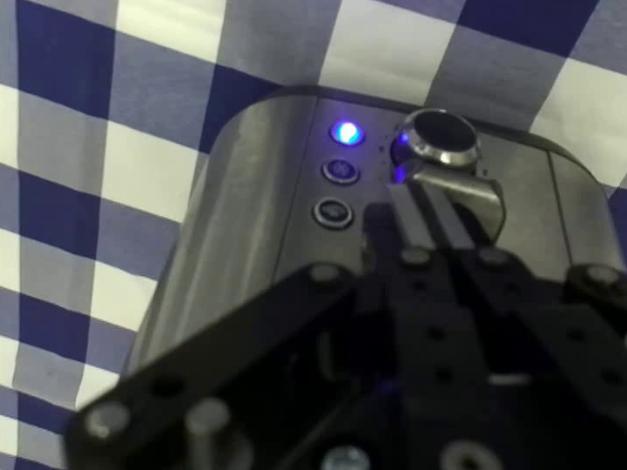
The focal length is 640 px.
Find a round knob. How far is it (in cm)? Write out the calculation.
Location: (439, 140)
Endpoints: (400, 133), (478, 142)
Span in pixels = sqrt((478 - 400)**2 + (142 - 133)**2) = 79 px
Real span ~ 2.3 cm
Distance from the camera = focal length * real span / span in pixels = 640 * 2.3 / 79 = 18.6 cm
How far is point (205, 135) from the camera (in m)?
0.27
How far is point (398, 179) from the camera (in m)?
0.19
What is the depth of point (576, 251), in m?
0.18
